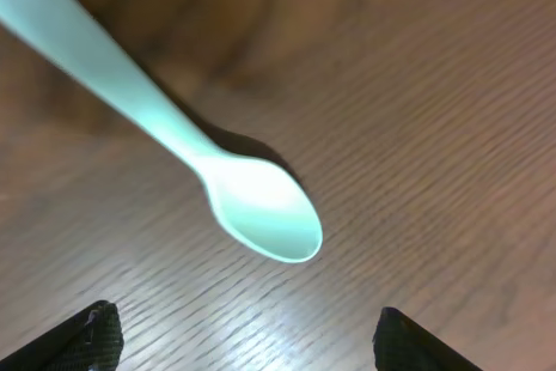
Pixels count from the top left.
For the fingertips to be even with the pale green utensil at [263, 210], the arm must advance 7.4 centimetres.
